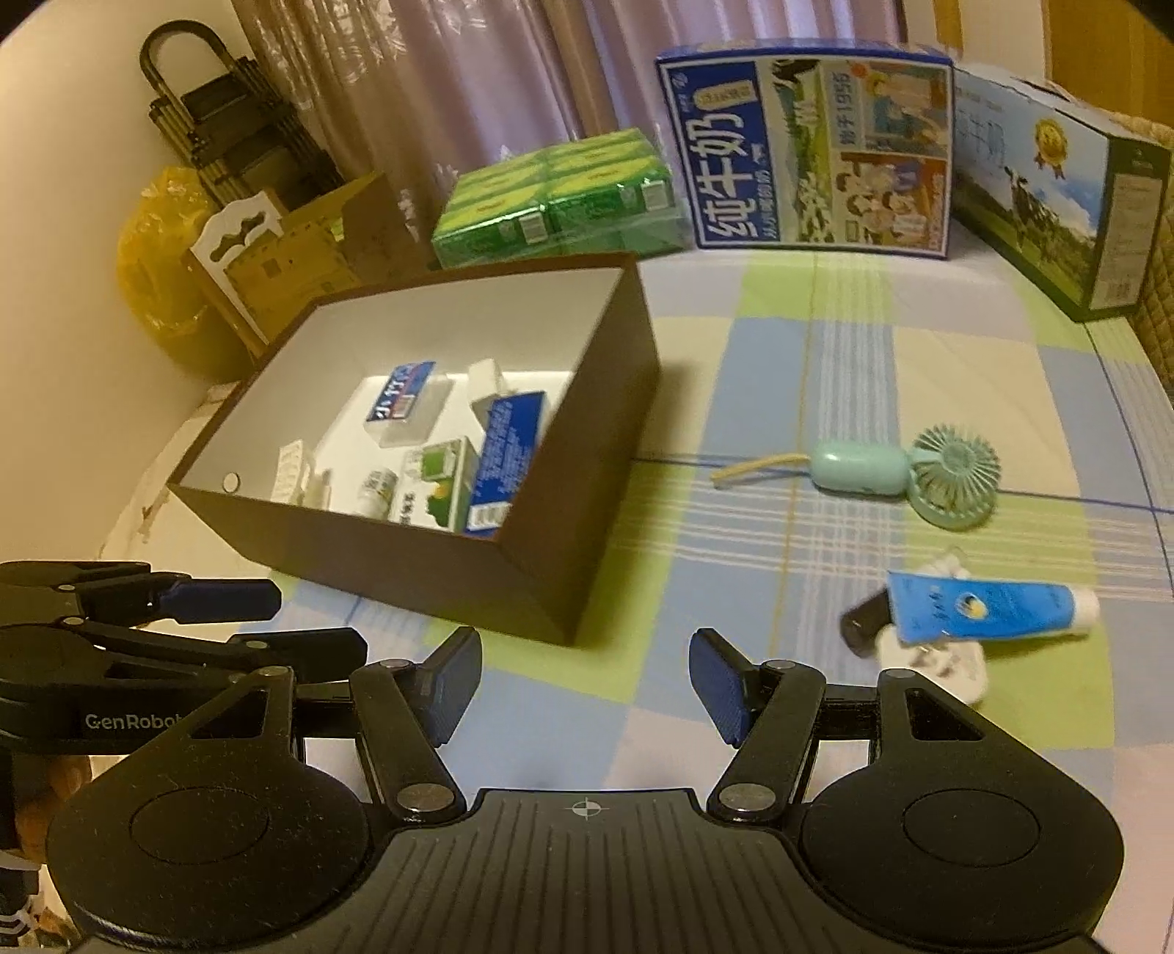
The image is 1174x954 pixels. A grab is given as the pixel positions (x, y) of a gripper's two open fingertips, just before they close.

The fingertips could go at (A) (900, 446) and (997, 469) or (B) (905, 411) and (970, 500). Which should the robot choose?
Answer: A

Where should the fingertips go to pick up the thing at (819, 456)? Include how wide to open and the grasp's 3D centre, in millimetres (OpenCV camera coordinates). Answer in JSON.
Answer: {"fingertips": [[888, 520], [897, 439]], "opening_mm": 70, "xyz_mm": [202, -21, 321]}

